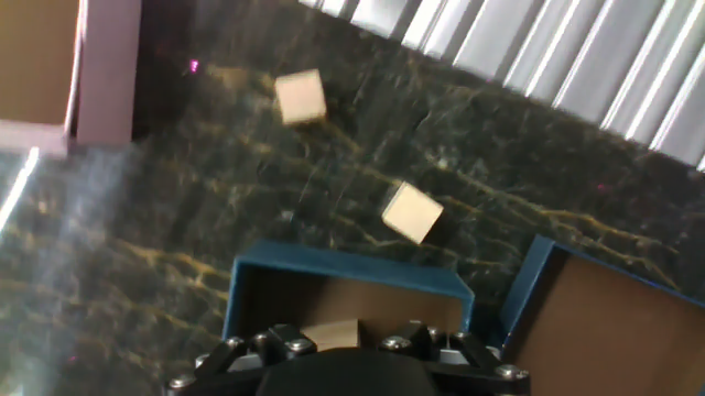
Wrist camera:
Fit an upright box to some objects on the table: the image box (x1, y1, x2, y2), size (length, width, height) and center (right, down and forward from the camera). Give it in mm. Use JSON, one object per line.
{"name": "blue open box", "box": [223, 241, 474, 343], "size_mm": [159, 69, 64], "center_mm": [2, 75, 339]}

